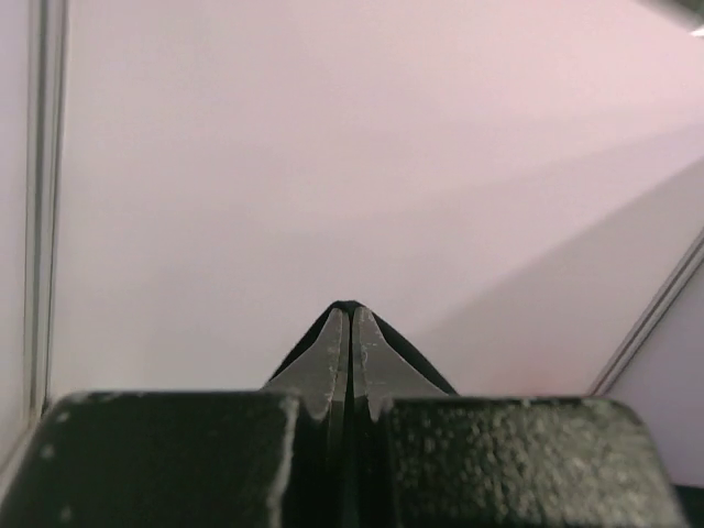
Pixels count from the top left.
In the real scene, the spot at (447, 264) and the spot at (481, 191) are separated by 5.6 inches, point to point.
distance from the spot at (235, 344) to the spot at (551, 349) is roughly 26.5 inches
Of the spot at (551, 349) and the spot at (185, 264), the one farther from the camera is the spot at (551, 349).
The camera sees the spot at (167, 317) at a depth of 29.4 inches.
The camera depth at the spot at (481, 191) is 28.7 inches.
The distance from the spot at (167, 317) to the spot at (185, 264) is 4.4 inches.
The distance from the camera to the spot at (235, 344) is 31.5 inches.
Seen from the camera, the spot at (242, 340) lies at a depth of 31.4 inches.
